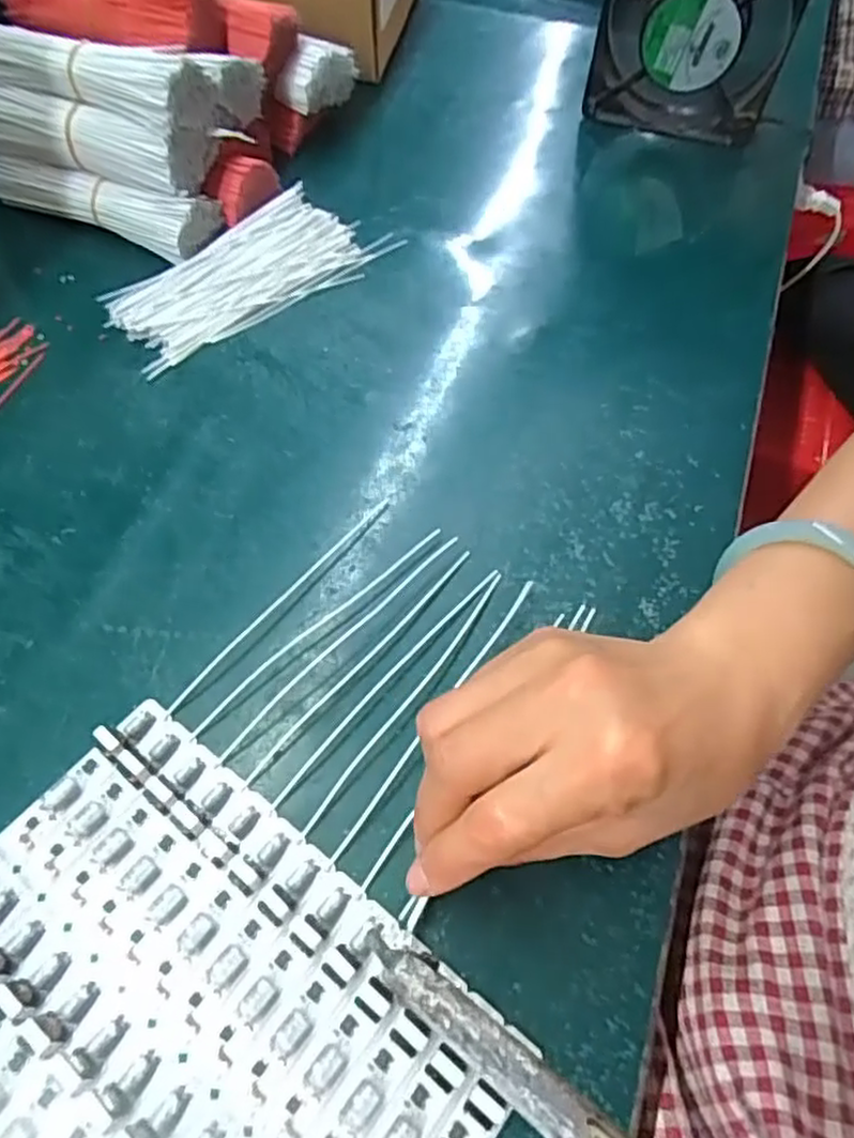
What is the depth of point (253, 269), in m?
0.441
